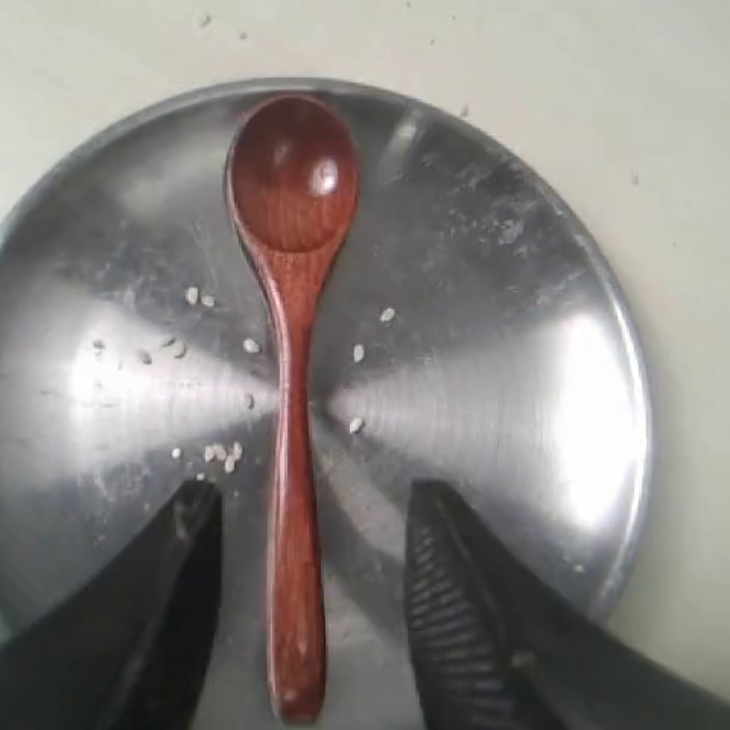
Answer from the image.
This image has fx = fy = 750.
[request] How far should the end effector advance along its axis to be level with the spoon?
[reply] 11.5 centimetres
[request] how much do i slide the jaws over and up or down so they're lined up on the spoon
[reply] 0.7 centimetres to the left, 3.9 centimetres up
